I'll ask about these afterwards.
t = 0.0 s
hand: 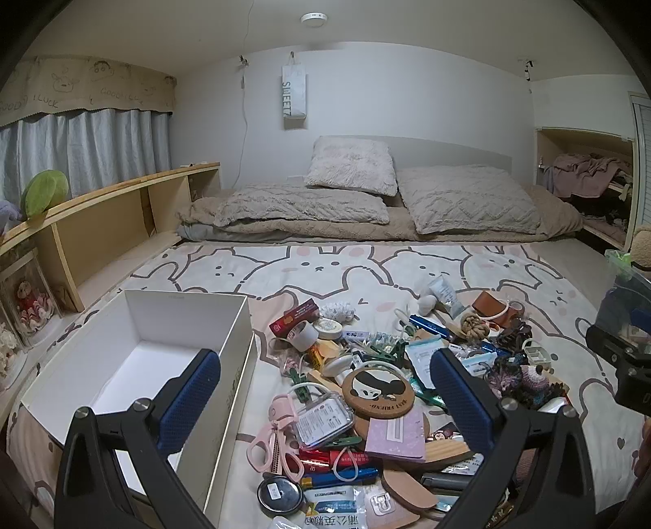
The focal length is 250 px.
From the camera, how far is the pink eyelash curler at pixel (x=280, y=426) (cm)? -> 25.8 cm
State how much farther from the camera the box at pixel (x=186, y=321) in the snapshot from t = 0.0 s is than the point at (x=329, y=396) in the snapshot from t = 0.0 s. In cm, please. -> 7.7 cm
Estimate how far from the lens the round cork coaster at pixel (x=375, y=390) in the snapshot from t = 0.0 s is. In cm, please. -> 29.6 cm
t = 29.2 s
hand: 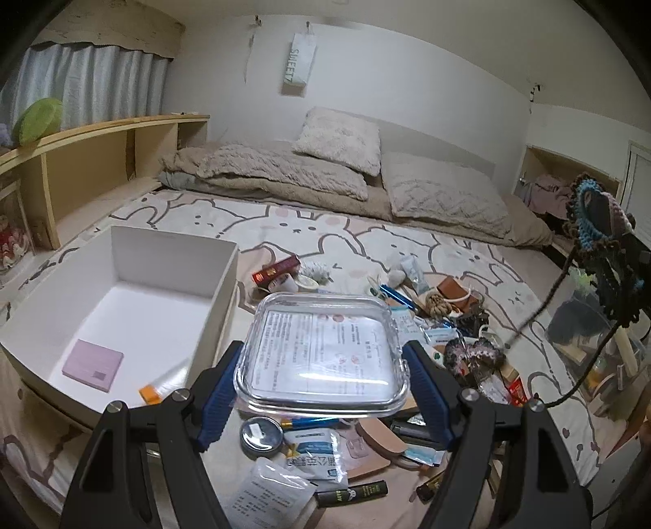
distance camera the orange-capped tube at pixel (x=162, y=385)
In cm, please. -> 21.6 cm
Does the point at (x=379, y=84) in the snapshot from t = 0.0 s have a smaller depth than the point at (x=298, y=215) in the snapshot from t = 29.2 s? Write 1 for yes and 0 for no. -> 0
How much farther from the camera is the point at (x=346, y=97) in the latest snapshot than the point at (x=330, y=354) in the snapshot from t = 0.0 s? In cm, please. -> 64.7 cm
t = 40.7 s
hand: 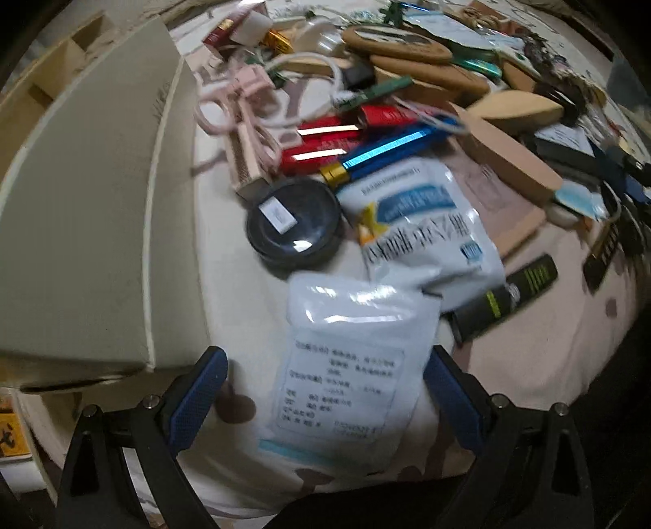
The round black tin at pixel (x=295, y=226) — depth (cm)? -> 11.7 cm
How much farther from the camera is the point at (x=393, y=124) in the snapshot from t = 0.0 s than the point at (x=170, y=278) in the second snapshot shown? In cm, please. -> 68.6 cm
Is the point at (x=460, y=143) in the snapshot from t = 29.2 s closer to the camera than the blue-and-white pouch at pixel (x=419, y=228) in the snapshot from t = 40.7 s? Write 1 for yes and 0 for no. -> 0
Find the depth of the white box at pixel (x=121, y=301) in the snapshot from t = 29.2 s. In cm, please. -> 33.6 cm
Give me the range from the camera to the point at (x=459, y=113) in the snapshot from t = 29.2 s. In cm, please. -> 103.6 cm
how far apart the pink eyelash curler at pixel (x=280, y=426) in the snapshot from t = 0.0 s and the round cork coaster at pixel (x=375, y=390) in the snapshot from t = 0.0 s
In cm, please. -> 12.9 cm
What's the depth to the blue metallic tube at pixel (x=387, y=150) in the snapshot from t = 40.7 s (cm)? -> 11.4 cm
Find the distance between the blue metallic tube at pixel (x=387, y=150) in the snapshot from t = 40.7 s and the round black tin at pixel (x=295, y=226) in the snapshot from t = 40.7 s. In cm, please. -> 6.2 cm
